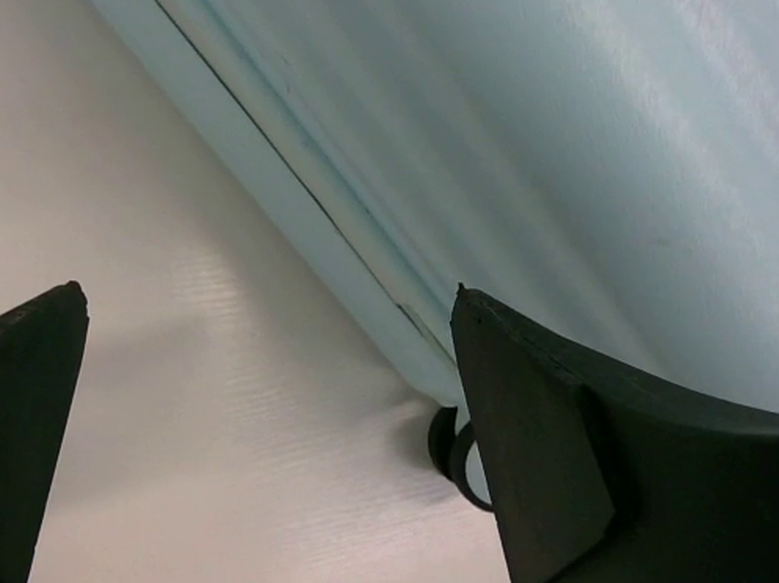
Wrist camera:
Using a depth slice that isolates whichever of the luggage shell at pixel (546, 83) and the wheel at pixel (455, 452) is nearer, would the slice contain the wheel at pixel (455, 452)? no
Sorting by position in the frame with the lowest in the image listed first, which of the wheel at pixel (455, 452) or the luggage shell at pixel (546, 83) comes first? the wheel
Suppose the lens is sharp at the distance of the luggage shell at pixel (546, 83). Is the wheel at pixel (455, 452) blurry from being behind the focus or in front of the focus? behind the focus
